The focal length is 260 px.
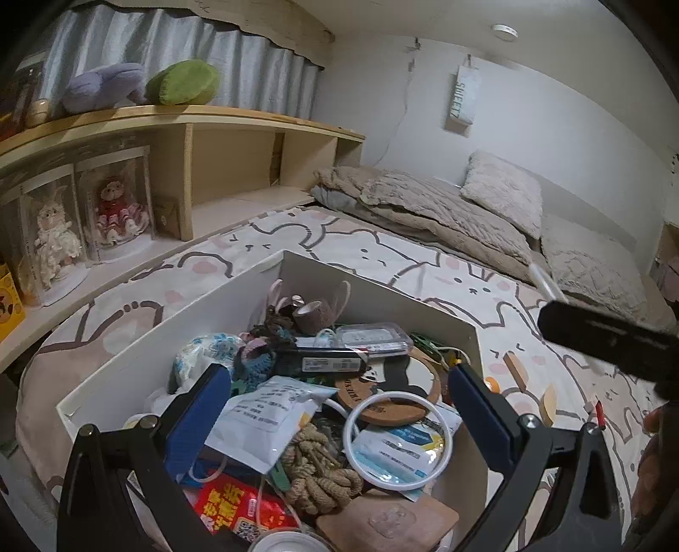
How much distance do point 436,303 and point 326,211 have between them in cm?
54.2

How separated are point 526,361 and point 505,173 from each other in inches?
32.88

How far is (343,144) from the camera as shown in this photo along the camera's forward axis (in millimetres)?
1204

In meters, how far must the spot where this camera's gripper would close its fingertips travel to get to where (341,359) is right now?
0.088

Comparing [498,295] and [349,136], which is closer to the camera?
[498,295]

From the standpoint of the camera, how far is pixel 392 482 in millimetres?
138

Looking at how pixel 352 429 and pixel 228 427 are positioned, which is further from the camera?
pixel 352 429

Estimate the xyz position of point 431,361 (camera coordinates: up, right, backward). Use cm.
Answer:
(-7.8, 10.6, -27.2)

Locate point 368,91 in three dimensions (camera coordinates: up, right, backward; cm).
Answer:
(102.1, 16.1, -103.6)

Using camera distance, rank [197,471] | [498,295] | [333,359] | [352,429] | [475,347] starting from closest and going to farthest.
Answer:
[197,471] < [352,429] < [333,359] < [475,347] < [498,295]

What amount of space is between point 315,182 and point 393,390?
976 mm

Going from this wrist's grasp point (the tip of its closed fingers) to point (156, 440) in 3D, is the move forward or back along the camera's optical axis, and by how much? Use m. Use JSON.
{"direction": "back", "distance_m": 0.074}

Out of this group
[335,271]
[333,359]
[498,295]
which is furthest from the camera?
[498,295]

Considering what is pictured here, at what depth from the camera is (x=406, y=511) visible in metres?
0.117

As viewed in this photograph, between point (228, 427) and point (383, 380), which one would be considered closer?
point (228, 427)

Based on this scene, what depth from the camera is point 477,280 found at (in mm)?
658

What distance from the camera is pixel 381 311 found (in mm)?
308

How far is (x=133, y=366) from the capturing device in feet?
0.466

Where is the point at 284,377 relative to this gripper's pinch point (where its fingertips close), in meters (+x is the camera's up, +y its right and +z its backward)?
(-0.034, -0.042, -0.068)

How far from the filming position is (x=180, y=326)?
0.619ft

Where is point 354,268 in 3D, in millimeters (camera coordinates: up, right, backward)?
(52, 41, -589)

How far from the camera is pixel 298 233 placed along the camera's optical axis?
2.231ft

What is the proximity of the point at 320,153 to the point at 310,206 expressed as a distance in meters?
0.244

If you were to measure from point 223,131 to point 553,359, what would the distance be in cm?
111.5

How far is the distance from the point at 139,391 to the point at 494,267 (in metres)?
0.945

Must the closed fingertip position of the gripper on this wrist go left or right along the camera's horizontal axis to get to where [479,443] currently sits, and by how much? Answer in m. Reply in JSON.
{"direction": "right", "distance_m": 0.052}

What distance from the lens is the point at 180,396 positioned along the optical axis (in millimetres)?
79
